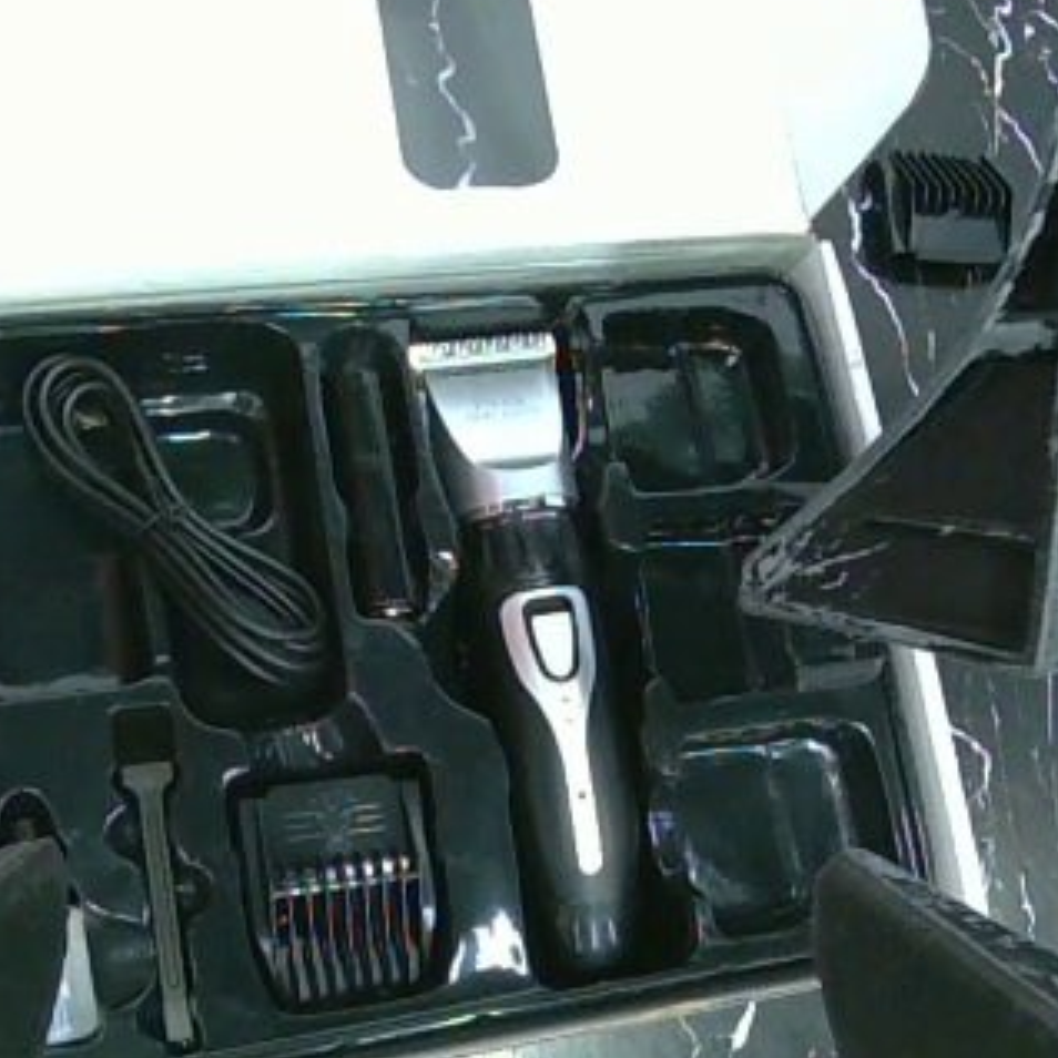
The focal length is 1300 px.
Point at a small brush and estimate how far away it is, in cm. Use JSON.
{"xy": [154, 909], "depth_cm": 31.2}
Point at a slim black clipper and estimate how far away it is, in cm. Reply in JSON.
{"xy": [533, 693], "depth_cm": 34.1}
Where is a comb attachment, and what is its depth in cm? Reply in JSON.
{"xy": [344, 886], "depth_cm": 32.3}
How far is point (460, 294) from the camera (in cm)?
36.2
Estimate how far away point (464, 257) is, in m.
0.353
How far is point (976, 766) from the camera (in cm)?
41.6
